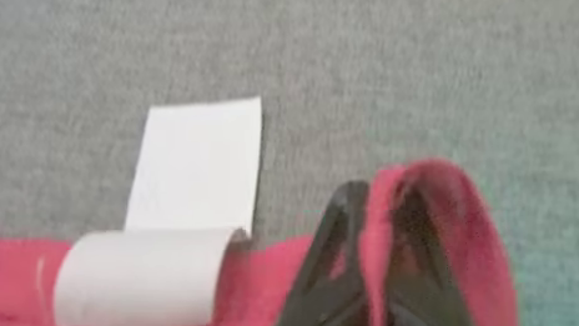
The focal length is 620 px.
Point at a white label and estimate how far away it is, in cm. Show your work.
Pixel: (191, 163)
Endpoints: (137, 162), (259, 163)
Size in the image = √((259 − 137)² + (163 − 162)²) = 122 px
True size ≈ 2.6 cm
Distance = focal length × true size ÷ size in the image = 620 × 2.6 ÷ 122 = 13.2 cm
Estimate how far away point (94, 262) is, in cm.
10.8
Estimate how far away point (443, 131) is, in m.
0.130
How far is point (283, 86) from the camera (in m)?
0.138
